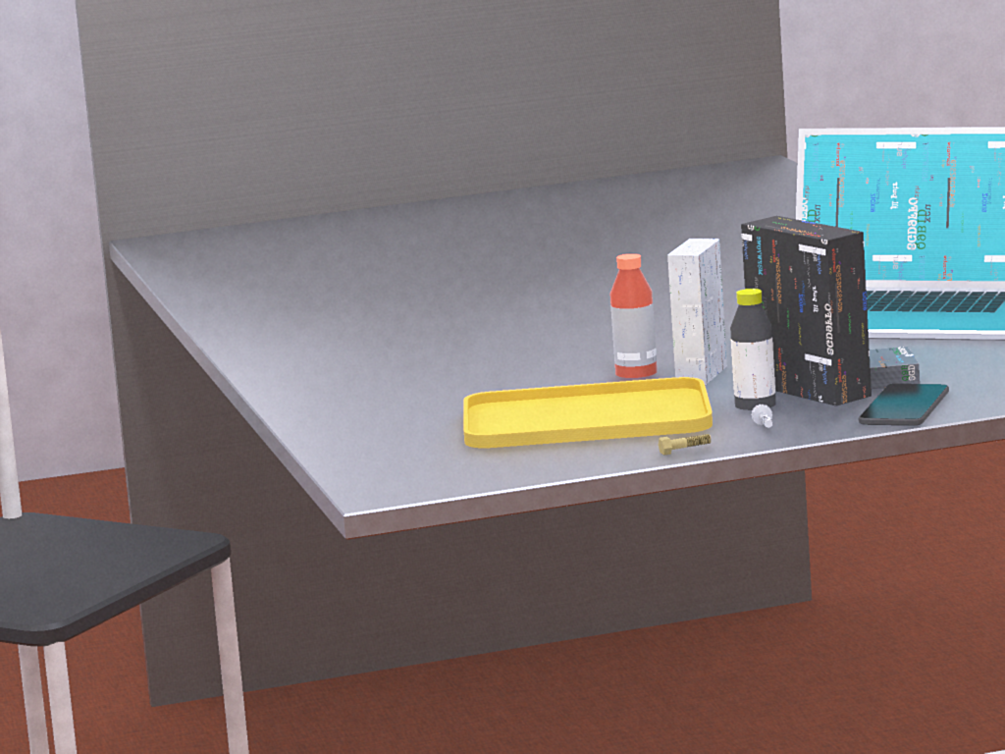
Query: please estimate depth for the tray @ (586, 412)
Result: 4.14 m
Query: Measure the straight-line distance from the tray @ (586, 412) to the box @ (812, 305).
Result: 0.30 m
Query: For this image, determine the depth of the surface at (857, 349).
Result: 4.10 m
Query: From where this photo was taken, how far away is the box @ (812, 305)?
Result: 4.09 m
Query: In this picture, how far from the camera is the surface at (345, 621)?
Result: 5.63 m
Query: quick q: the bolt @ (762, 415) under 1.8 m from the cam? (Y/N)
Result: N
